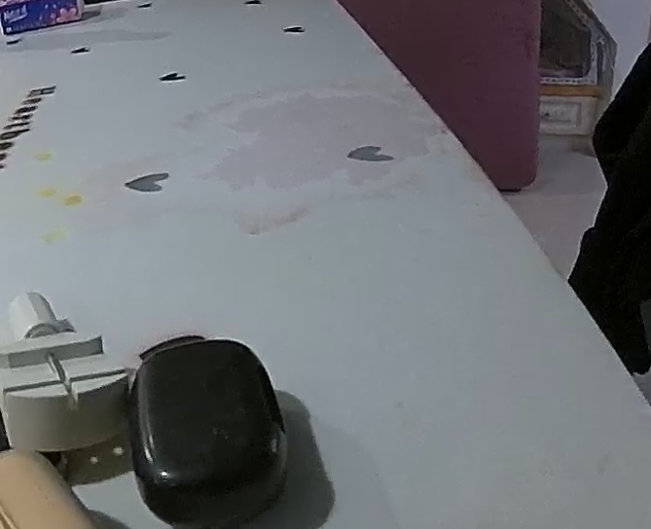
In the comparison between the black case at column 210, row 437 and point column 634, row 418, the closer to the camera is the black case at column 210, row 437.
The camera is separated from the maroon seat at column 415, row 23 by 180.3 cm.
Seen from the camera, point column 165, row 154 lies at a depth of 50.6 cm.
